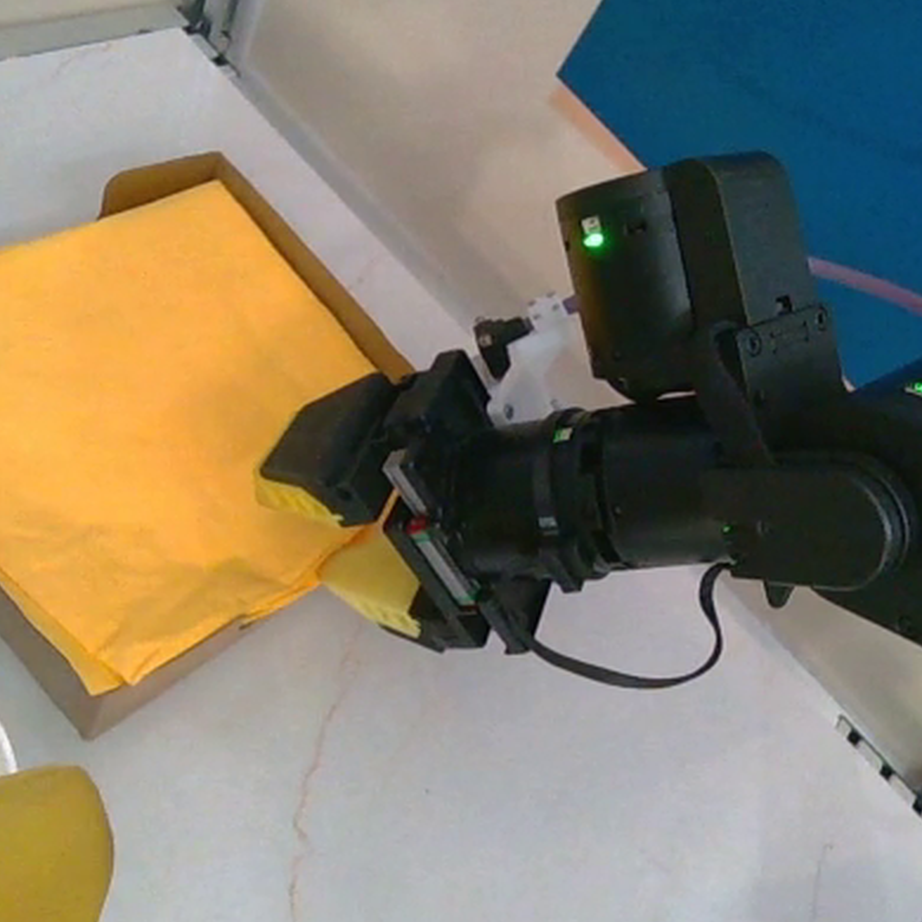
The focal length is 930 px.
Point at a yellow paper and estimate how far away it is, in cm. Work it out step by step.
Pixel: (83, 386)
Edges: (6, 251), (288, 600)
Apparent size = sqrt((288 - 6)^2 + (600 - 251)^2) = 449 px
Real size ≈ 19.9 cm
Distance from the camera = focal length * real size / apparent size = 930 * 19.9 / 449 = 41.2 cm
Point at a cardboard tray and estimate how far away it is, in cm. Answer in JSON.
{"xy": [140, 185], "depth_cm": 45.2}
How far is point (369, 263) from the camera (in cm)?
57.4
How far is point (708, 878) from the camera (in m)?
0.468
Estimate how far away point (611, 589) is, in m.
0.533
